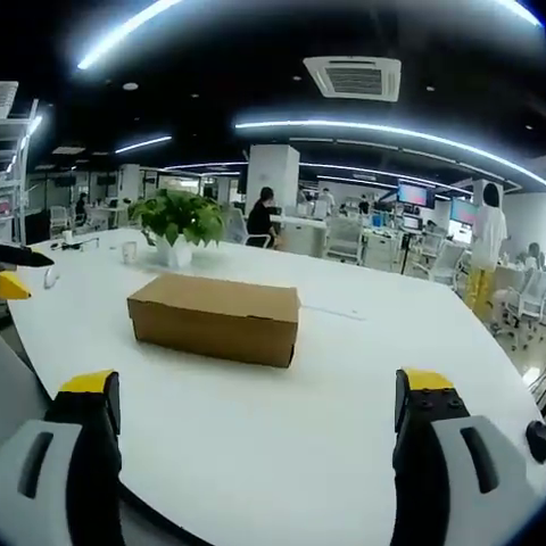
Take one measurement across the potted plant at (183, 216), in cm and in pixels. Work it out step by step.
Physical size ≈ 24.9 cm
Edges: (155, 238), (208, 198)
Apparent size = sqrt((208 - 155)^2 + (238 - 198)^2) = 66 px
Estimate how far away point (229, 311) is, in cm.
37.6
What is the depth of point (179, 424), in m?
0.246
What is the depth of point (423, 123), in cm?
259.2
